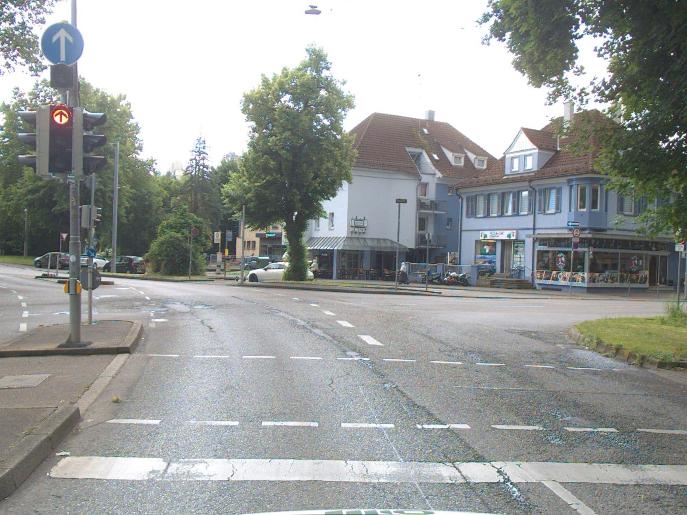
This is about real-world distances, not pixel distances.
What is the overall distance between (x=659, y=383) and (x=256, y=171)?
2783 cm

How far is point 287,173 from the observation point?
131 ft

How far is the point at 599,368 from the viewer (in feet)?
34.3

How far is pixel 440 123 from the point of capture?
67.2m

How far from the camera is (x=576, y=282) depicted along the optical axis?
145 feet

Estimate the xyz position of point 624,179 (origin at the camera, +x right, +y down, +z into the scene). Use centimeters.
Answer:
(622, -165, 1535)

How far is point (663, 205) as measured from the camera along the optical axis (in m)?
14.3

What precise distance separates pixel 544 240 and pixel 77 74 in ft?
133

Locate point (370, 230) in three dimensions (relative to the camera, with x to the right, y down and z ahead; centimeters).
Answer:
(222, -211, 5748)

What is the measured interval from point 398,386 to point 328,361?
1926 millimetres

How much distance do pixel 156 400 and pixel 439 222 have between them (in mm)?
55088

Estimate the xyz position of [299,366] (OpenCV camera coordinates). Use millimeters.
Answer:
(-591, 1409, 9443)

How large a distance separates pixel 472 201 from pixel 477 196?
54 centimetres

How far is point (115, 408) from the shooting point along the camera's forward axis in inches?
261

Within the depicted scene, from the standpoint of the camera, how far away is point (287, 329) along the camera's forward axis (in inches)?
559

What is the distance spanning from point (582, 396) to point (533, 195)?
136ft

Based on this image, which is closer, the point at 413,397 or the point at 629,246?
the point at 413,397

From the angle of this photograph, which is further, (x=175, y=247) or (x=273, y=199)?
(x=175, y=247)

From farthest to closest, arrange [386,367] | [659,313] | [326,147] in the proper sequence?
[326,147], [659,313], [386,367]

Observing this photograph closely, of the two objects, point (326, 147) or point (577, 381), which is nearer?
point (577, 381)

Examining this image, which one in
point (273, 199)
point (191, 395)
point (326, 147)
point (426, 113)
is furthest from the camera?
point (426, 113)

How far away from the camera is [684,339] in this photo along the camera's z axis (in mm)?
14380

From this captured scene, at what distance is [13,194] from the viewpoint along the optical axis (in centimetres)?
7917
